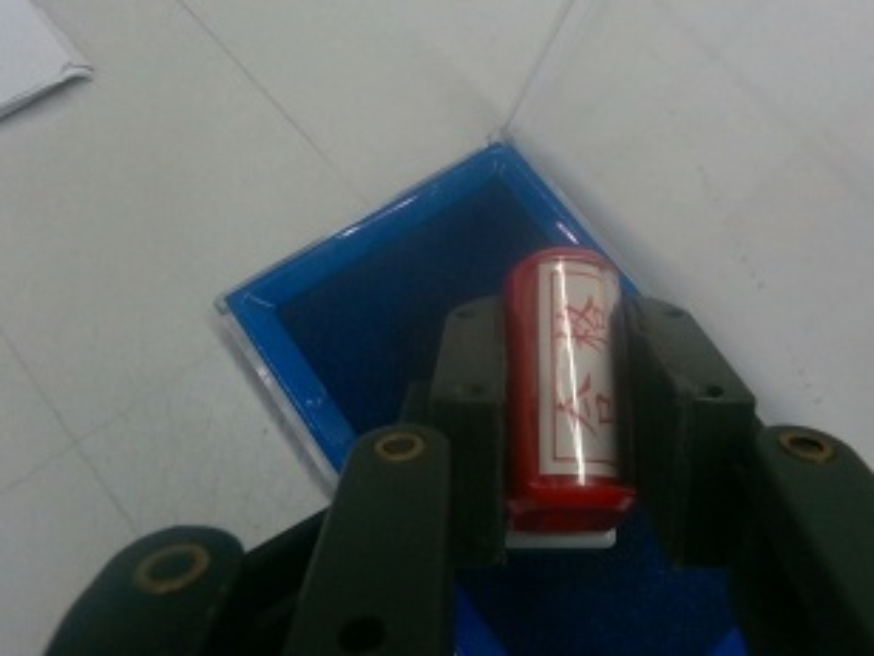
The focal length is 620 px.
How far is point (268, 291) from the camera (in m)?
0.14
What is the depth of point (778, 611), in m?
0.06
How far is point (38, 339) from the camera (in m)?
0.15
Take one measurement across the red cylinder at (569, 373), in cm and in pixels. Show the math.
Real span ≈ 4.2 cm
Edges: (567, 248), (572, 532)
Apparent span = √((572 − 567)² + (532 − 248)²) = 284 px
